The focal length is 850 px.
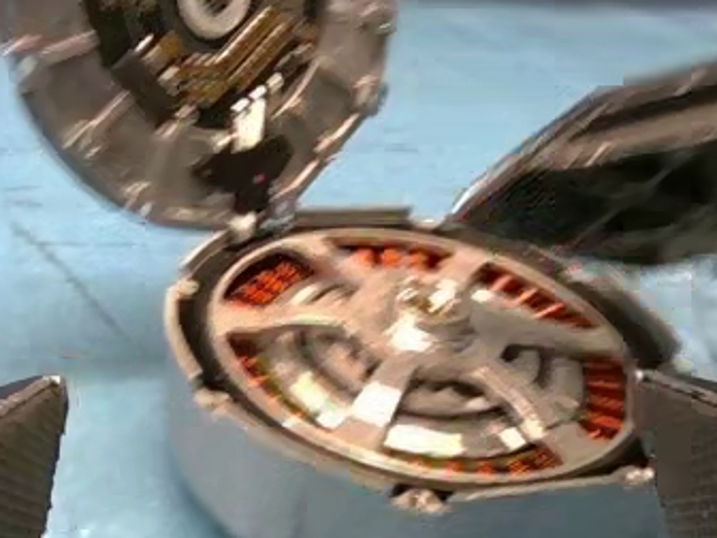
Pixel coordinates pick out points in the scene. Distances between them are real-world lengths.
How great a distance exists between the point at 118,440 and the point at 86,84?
69mm

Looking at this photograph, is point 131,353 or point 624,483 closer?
point 624,483

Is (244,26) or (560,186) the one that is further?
(244,26)

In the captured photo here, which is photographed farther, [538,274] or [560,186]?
[538,274]

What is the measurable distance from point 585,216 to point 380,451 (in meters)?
0.051

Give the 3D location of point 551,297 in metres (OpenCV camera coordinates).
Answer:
(0.040, 0.006, 0.179)

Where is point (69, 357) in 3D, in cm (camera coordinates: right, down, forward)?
(-6.5, 2.0, 18.2)

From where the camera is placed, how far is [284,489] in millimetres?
127

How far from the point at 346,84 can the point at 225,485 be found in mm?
98

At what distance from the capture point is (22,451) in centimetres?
8.7

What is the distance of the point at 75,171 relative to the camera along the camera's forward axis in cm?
15.3

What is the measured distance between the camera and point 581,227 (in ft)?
0.475

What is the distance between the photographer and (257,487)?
0.130 metres

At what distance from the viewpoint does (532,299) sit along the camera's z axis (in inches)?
7.07

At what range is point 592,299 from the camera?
7.02 inches

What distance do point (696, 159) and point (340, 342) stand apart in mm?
66

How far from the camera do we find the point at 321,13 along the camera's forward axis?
0.605 feet

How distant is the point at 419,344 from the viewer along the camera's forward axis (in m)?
0.158

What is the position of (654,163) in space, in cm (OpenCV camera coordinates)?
(4.4, -1.6, 13.2)

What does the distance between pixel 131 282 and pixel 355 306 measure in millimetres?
74

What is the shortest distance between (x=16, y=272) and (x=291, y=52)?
0.090m
